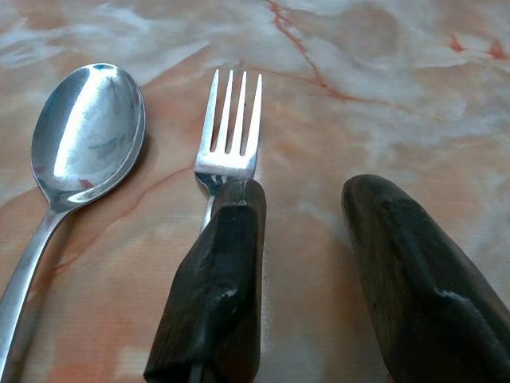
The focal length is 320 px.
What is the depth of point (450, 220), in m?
0.118
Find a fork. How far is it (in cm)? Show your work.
Position in the image: (217, 165)
Edges: (199, 146), (256, 156)
Size in pixels = sqrt((256 - 199)^2 + (156 - 146)^2) = 58 px
Actual size: about 2.3 cm
Distance = focal length * actual size / size in pixels = 320 * 2.3 / 58 = 12.7 cm
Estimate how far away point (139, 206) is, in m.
0.114
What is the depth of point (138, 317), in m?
0.094
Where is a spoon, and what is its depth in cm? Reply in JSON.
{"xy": [89, 132], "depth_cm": 11.1}
